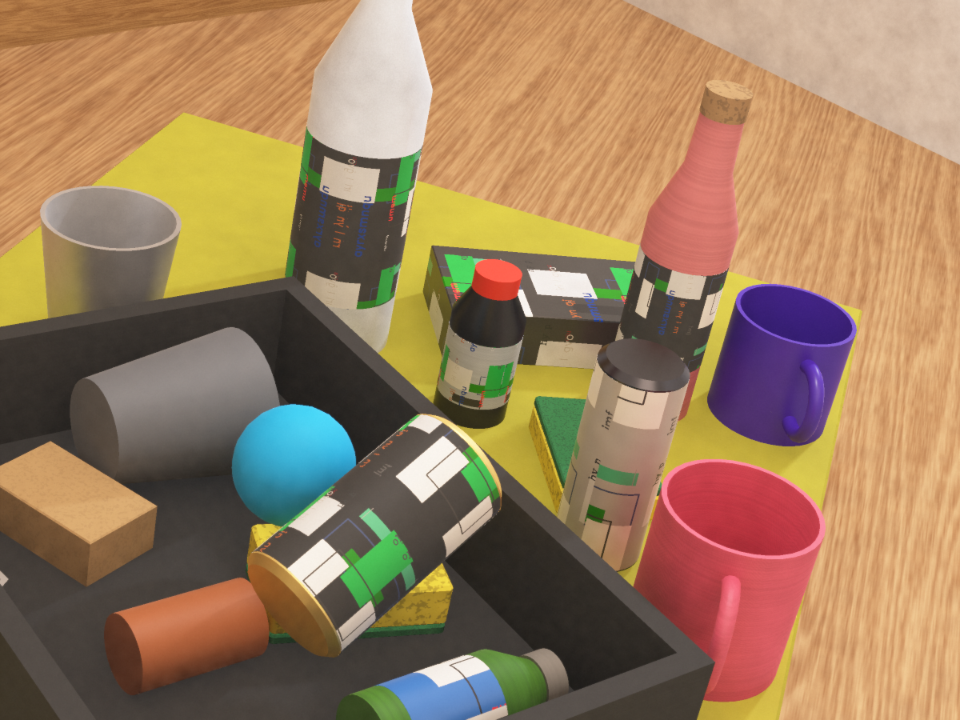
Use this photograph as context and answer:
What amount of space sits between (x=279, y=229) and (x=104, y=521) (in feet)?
1.441

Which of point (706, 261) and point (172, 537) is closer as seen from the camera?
point (172, 537)

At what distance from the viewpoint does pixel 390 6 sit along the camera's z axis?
1.089 meters

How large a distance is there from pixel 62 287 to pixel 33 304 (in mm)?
117

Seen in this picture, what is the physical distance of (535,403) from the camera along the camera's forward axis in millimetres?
1147

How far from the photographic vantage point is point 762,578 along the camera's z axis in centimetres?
91.8

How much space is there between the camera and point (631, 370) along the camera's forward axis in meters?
0.979

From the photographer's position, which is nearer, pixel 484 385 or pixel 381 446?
pixel 381 446

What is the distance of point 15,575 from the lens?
3.081ft

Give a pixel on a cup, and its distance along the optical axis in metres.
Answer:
(173, 410), 0.979 metres

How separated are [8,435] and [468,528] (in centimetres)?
30.7

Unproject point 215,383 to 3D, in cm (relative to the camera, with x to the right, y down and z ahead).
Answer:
(-14.8, 1.3, 99.4)

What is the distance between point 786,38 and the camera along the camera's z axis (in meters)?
4.180

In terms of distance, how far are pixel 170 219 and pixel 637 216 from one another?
234.8 cm

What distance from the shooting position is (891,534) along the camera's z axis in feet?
8.549

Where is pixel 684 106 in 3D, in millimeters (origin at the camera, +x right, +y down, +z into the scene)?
(453, -561, 3937)

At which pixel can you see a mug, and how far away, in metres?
[726,582], 0.911 metres

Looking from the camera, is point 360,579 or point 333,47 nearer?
point 360,579

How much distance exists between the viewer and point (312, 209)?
114.6 centimetres
